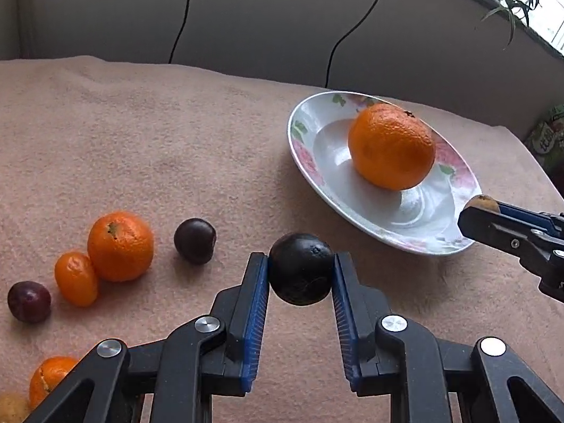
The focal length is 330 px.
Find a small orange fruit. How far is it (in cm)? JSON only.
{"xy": [390, 144], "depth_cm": 23.0}
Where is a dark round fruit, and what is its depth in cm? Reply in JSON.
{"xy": [299, 260], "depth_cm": 10.8}
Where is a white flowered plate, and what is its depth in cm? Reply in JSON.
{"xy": [417, 219], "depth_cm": 25.2}
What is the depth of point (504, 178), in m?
0.37
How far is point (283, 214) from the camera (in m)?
0.22
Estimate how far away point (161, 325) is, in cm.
14.2
